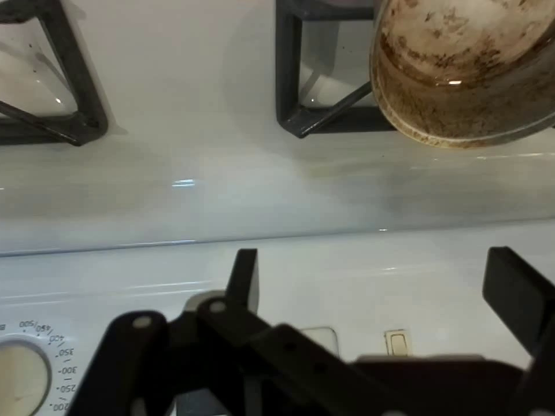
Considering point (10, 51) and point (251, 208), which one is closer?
point (10, 51)

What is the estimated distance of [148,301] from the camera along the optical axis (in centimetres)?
29.4

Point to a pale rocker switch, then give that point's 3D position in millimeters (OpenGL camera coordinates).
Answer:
[397, 344], at (83, -95, -291)

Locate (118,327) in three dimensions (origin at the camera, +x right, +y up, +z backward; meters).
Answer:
(-0.039, -0.030, -0.107)

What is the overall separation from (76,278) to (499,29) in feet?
1.095

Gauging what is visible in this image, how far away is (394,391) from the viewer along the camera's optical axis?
0.079 m

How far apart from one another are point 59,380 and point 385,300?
0.725ft

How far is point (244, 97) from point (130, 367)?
28.4cm

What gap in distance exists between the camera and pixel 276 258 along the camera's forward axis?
309mm

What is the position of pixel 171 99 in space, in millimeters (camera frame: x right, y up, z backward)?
(-85, 87, -345)

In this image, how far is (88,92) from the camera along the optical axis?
330 millimetres

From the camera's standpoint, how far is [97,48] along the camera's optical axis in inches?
12.17

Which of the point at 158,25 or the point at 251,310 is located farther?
the point at 158,25

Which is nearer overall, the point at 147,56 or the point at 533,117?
the point at 533,117

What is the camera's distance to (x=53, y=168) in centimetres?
38.7

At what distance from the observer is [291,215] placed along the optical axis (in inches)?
15.75

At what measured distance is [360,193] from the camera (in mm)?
406

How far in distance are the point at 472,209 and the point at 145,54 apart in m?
0.323
